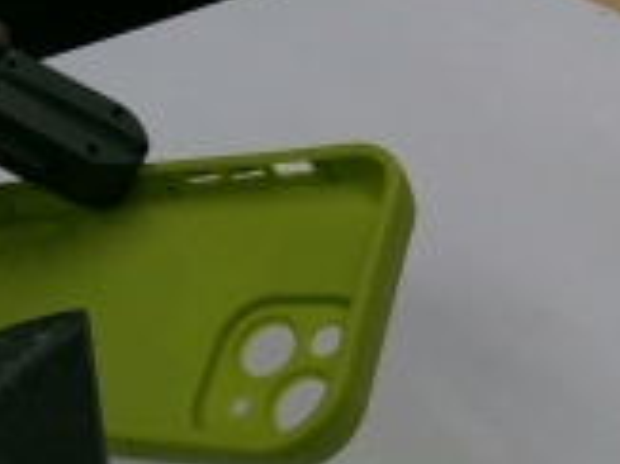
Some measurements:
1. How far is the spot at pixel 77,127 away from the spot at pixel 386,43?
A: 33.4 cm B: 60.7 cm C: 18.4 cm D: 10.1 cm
A
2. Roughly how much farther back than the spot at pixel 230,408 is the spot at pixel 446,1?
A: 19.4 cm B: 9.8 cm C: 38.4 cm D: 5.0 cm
C
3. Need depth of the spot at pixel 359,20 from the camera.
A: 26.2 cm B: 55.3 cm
B
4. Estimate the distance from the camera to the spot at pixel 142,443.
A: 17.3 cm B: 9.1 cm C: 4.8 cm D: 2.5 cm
A
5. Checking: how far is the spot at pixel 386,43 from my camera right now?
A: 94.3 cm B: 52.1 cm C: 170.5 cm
B
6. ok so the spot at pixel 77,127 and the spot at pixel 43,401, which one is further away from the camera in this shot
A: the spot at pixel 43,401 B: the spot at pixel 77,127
B
